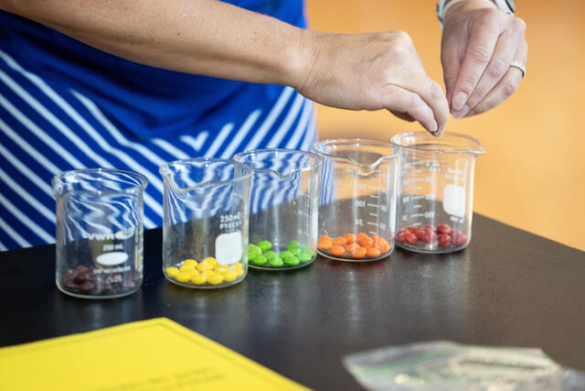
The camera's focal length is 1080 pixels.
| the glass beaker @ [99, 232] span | 103 millimetres |
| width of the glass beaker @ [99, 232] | 69 millimetres |
